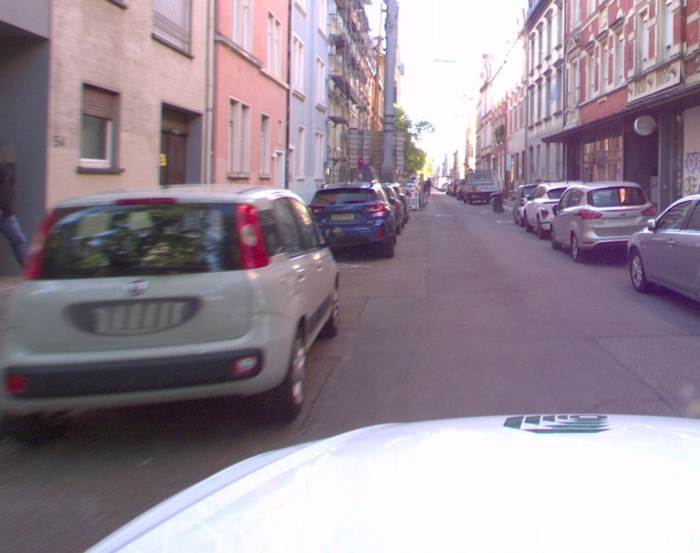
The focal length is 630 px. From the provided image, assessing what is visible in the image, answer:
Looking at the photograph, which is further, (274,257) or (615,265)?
(615,265)

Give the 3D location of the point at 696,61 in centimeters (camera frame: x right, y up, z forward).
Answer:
(850, 522, 1371)

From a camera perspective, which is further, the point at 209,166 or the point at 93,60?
the point at 209,166

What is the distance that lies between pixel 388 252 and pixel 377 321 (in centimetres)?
601

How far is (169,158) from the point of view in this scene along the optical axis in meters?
15.2

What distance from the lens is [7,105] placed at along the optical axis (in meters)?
10.2

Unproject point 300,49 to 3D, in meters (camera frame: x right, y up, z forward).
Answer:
(-1.95, 9.30, 27.07)

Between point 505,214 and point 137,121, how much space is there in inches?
837

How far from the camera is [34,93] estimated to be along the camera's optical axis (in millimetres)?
10119

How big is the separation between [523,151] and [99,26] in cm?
3603

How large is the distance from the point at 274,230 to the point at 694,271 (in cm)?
481

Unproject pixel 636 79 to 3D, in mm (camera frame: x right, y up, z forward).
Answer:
(9068, 6160, 18340)

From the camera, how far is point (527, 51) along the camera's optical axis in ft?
139

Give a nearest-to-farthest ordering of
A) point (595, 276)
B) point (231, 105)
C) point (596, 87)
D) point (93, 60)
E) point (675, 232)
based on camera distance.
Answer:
point (675, 232)
point (595, 276)
point (93, 60)
point (231, 105)
point (596, 87)

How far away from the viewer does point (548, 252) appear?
44.1 ft

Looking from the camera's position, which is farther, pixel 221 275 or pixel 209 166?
pixel 209 166

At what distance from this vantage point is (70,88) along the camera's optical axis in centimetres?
1055

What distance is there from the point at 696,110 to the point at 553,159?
18738 mm

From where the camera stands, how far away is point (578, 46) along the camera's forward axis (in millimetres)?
26158

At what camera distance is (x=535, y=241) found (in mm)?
16431

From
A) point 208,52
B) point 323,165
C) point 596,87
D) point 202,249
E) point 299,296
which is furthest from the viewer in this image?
point 323,165

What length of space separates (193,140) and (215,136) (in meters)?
0.60

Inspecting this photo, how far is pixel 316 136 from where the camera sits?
30.6 meters
